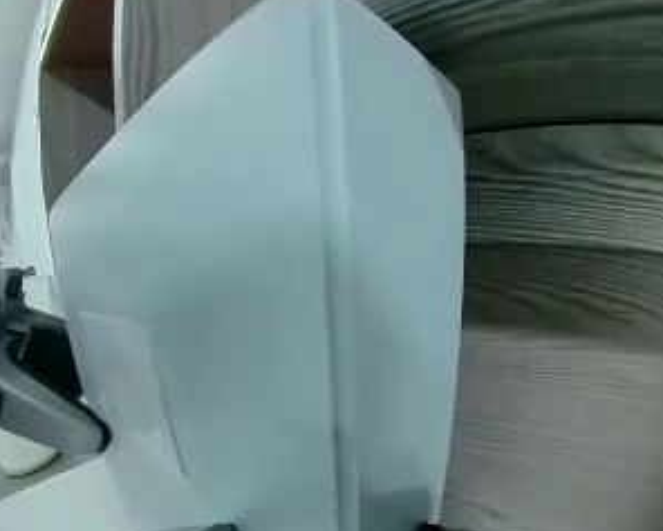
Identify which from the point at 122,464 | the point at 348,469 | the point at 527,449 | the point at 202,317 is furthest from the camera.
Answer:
the point at 527,449

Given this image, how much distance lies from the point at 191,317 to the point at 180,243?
2.0cm

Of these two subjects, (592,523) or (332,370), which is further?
(592,523)

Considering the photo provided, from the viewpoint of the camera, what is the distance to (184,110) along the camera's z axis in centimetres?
8.8

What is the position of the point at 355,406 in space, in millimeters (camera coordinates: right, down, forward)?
(5, 27, 60)

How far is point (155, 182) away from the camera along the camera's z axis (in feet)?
0.32

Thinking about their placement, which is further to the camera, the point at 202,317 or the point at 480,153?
the point at 480,153

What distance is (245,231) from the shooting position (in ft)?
0.24

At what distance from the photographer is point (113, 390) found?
122mm

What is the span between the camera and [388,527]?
0.07m

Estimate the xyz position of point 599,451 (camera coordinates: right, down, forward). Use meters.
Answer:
(0.146, 0.089, 0.135)

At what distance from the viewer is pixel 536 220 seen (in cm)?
14.8

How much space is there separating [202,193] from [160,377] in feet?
0.20

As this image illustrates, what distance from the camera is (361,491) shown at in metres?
0.06

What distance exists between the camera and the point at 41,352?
198 mm

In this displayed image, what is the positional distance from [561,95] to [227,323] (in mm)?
156

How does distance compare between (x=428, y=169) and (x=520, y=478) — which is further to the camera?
(x=520, y=478)

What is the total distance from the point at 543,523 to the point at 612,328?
0.423 feet

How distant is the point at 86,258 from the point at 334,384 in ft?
0.42

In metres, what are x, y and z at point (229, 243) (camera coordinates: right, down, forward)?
(-0.023, -0.006, 0.076)

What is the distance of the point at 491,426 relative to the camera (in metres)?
0.18

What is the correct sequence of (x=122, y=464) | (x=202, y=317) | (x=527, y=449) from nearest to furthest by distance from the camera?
(x=202, y=317)
(x=122, y=464)
(x=527, y=449)

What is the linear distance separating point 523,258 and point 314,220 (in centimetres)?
14.3
